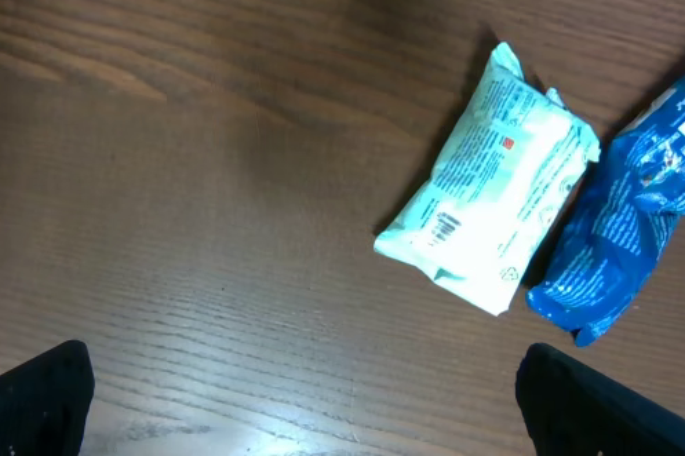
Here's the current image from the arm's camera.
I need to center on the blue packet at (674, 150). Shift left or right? right
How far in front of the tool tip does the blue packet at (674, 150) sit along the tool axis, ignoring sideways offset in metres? 0.162 m
